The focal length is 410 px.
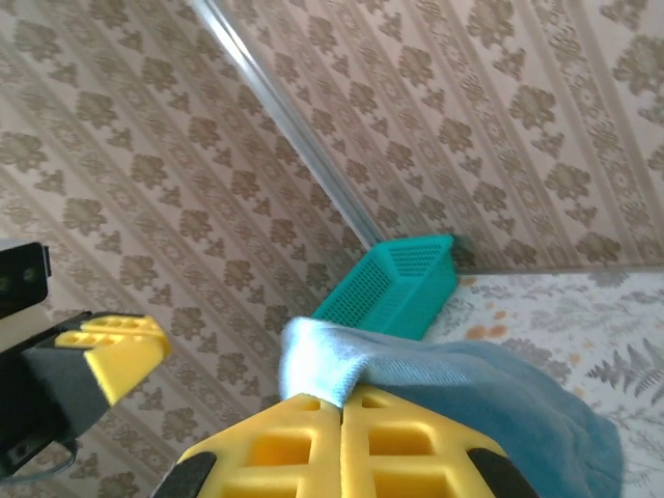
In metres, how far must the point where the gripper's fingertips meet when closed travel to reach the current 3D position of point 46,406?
0.237

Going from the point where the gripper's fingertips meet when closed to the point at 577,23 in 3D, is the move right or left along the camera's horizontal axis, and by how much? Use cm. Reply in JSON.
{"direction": "right", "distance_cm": 29.2}

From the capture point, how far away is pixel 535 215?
70.9 centimetres

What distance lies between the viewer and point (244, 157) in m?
0.885

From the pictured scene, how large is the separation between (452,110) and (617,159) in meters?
0.252

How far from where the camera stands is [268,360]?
886 millimetres

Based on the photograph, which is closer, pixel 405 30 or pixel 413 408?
pixel 413 408

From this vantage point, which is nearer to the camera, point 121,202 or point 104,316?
point 104,316

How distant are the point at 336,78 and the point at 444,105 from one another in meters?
0.228

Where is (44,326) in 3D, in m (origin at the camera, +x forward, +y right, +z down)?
(0.258, -0.188, 0.050)

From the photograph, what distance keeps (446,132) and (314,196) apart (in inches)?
14.66

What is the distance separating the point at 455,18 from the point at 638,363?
52.1 cm

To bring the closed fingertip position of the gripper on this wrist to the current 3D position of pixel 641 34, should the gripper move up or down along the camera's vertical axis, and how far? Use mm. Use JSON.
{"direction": "up", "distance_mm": 278}

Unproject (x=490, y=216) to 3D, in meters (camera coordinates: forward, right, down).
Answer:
(0.777, 0.298, -0.062)

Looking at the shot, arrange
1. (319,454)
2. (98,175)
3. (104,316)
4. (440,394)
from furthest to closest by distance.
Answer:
1. (98,175)
2. (104,316)
3. (440,394)
4. (319,454)

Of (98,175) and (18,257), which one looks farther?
(98,175)

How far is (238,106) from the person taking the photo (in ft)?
2.904

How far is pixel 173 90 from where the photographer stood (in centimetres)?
81.1

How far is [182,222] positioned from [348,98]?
1.353ft

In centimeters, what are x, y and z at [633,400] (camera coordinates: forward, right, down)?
(47.3, 35.3, 18.0)

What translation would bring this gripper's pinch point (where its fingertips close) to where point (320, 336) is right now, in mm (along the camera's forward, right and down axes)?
(4, -5, -14)

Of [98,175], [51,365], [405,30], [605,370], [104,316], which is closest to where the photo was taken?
[51,365]

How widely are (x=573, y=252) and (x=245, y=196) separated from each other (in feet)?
2.133

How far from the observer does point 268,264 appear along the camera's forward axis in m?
0.901

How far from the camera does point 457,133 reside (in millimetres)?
698

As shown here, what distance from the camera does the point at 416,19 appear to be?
0.606 meters

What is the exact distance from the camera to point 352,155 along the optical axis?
90.8cm
